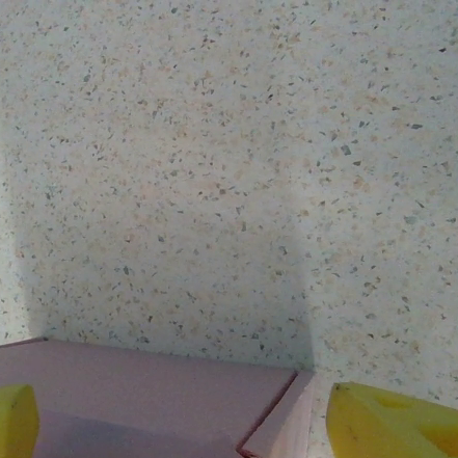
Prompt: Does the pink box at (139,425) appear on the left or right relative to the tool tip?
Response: left

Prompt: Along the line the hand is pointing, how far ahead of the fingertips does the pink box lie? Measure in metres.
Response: 0.010 m

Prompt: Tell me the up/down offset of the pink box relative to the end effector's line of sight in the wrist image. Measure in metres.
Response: 0.019 m down

